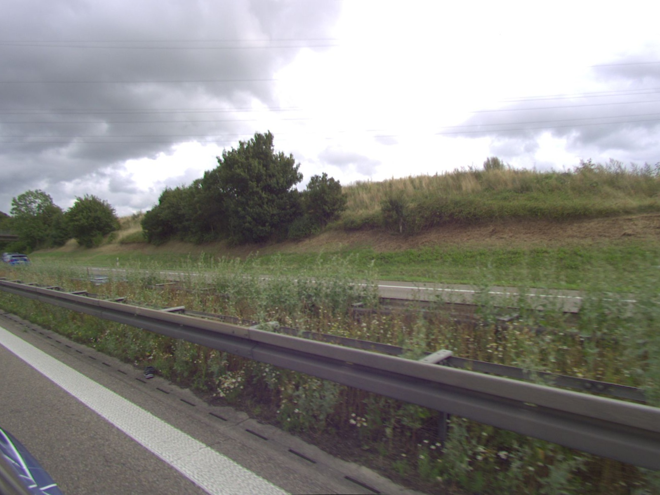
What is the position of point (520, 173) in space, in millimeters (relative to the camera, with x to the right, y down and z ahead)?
(11794, -4443, 25147)

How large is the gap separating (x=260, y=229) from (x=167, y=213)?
16.3 metres

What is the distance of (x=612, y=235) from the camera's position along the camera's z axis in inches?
672

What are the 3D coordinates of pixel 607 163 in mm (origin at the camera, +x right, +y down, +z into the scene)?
(15259, -4496, 22179)

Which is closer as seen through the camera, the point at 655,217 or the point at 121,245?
the point at 655,217

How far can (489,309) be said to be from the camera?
4572 millimetres

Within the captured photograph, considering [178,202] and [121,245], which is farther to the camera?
[121,245]

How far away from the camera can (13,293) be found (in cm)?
1131

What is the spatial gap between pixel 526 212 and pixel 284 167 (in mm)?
18725

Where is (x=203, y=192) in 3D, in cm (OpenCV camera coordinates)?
(-1122, -474, 3680)

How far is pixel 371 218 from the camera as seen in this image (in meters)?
27.4

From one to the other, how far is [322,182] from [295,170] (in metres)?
3.69

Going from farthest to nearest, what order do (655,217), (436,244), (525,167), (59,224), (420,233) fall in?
(59,224)
(525,167)
(420,233)
(436,244)
(655,217)

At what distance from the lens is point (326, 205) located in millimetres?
30026

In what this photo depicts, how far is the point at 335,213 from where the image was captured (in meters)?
30.5

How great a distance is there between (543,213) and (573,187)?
479cm

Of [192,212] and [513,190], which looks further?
[192,212]

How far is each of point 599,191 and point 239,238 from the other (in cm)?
2603

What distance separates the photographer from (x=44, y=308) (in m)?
9.77

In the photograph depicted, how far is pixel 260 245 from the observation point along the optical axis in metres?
33.7

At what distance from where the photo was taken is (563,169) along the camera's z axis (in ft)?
81.7

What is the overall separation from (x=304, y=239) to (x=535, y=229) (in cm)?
1634

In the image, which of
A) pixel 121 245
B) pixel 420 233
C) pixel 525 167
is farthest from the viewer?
pixel 121 245
